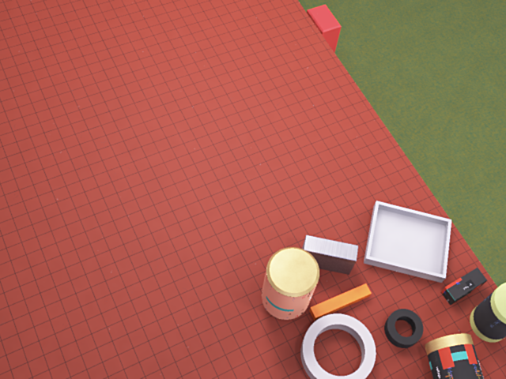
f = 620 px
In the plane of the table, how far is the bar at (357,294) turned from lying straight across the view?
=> approximately 24 deg
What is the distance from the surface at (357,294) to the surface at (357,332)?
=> approximately 2.4 in
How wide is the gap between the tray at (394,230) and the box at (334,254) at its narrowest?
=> approximately 0.8 in
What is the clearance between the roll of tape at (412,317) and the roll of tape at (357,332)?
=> approximately 1.1 in
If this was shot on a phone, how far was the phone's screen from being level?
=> approximately 29 deg
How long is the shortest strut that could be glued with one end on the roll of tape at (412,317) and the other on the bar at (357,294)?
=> approximately 1.7 in
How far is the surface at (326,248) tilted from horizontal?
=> approximately 0 deg
